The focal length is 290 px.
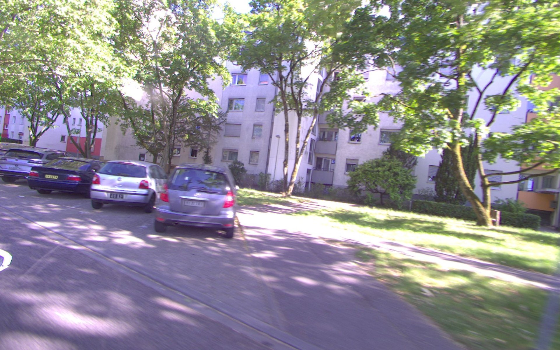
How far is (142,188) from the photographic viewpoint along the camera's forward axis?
27.0 ft

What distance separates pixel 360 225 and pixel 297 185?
14848mm

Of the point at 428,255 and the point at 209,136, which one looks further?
the point at 209,136

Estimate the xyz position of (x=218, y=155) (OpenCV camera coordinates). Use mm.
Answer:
(-7163, -2946, 32774)

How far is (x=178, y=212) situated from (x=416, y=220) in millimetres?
11119

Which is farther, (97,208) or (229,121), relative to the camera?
(229,121)

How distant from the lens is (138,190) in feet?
26.9

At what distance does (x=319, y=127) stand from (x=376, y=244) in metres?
22.0

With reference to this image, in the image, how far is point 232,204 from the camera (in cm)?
630

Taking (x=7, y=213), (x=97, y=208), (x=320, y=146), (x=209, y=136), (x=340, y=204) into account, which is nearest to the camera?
(x=7, y=213)

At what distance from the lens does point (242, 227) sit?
7.80m

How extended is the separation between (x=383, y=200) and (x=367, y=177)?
1911mm

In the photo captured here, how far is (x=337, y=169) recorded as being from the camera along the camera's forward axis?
26725 millimetres

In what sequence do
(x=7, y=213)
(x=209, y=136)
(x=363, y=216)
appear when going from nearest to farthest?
(x=7, y=213), (x=363, y=216), (x=209, y=136)

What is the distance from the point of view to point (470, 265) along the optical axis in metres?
6.56

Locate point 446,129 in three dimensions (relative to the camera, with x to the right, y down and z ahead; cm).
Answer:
(535, -166, 934)

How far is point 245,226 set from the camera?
796 cm

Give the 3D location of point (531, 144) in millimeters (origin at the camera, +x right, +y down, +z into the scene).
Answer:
(7944, -1159, 9137)

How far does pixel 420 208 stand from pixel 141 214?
56.4ft

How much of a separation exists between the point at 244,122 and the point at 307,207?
19.2m

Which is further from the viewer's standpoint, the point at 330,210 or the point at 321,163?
the point at 321,163

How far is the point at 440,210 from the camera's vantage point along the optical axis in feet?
61.1

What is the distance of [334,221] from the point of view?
10885 millimetres
